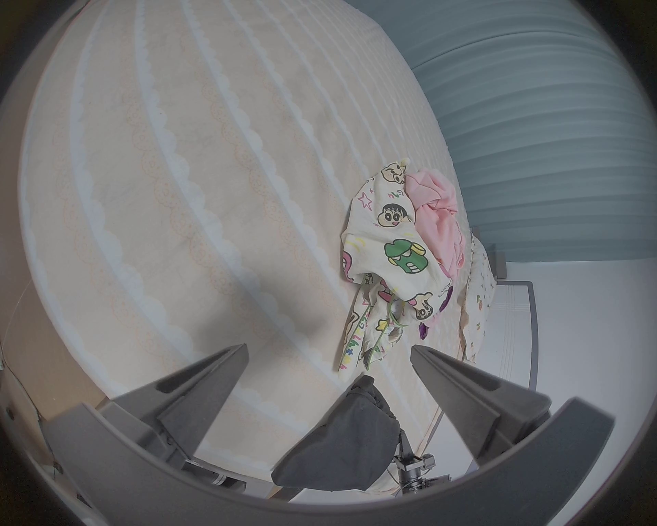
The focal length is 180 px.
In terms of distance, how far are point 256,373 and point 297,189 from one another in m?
0.189

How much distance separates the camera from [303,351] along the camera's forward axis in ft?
0.588

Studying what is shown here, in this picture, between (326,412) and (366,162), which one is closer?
(326,412)

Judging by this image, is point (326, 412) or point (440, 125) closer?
point (326, 412)

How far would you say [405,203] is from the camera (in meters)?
0.221

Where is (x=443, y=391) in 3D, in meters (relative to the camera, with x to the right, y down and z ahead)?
(0.051, 0.056, 0.058)

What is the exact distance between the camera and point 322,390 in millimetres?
194

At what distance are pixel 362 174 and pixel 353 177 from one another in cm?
2.4

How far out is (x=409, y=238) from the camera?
0.177 m

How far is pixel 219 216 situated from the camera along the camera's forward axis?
0.131 meters

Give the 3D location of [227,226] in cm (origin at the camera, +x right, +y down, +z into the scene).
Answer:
(-8.3, -3.0, 13.6)

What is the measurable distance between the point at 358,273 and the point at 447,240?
0.423 feet

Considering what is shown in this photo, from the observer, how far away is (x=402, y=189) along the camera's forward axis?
232 mm

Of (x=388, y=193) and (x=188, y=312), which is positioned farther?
(x=388, y=193)

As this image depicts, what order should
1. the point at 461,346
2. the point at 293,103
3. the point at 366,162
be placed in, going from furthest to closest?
1. the point at 461,346
2. the point at 366,162
3. the point at 293,103

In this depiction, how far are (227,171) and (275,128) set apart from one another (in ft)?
0.256

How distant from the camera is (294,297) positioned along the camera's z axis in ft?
0.577

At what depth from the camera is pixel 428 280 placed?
0.565 feet

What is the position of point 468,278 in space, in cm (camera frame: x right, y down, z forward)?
(71.1, 7.8, 74.4)

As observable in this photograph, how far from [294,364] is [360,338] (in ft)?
0.270

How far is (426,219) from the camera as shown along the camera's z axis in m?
0.215

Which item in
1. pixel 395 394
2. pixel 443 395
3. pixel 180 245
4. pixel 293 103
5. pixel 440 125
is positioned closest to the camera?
pixel 443 395

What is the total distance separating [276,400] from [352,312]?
0.440 feet
